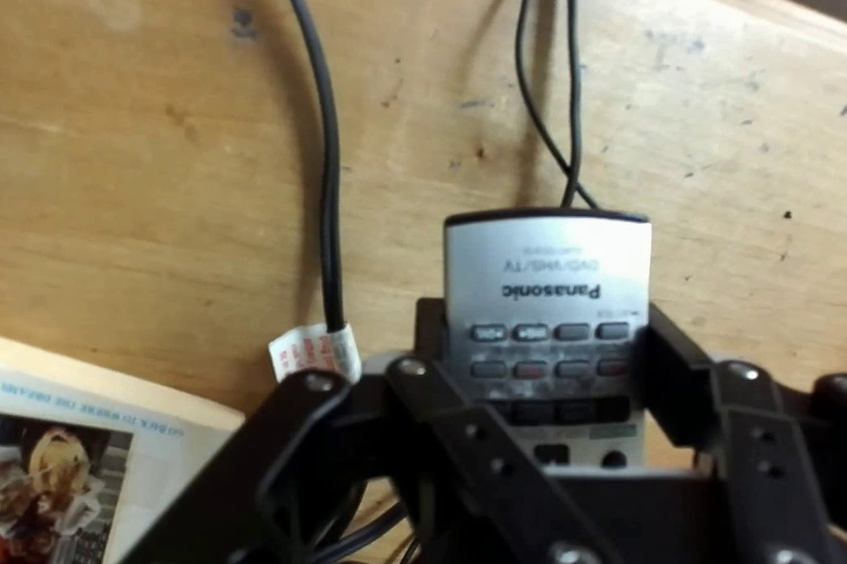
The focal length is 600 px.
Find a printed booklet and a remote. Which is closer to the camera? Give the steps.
Printed booklet: at (50, 449), depth ~ 19.3 cm
Remote: at (546, 272), depth ~ 14.6 cm
Comparison: 14.6 < 19.3
Closer to the camera: remote
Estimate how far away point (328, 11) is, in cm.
19.5
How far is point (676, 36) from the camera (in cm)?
23.3
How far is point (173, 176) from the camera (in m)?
0.196
